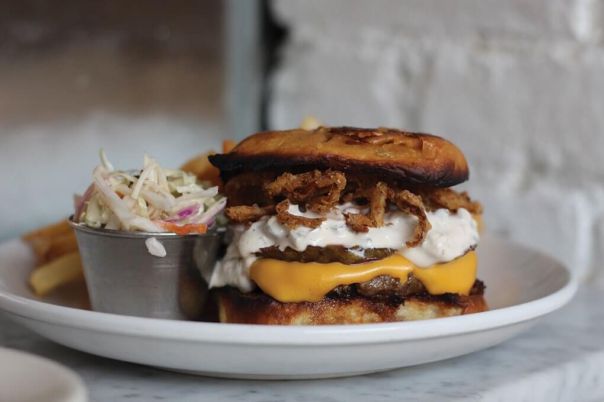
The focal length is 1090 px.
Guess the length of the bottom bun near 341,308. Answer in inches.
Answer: close to 4.3 in
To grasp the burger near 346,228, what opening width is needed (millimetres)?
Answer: 101 mm wide.
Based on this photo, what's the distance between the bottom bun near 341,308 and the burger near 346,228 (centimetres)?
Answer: Just about 3.3 cm.
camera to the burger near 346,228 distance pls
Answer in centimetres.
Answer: Its depth is about 44.5 cm.
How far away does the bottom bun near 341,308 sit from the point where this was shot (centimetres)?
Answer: Its depth is about 44.0 cm.
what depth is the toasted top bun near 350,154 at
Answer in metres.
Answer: It's 0.437 m away.
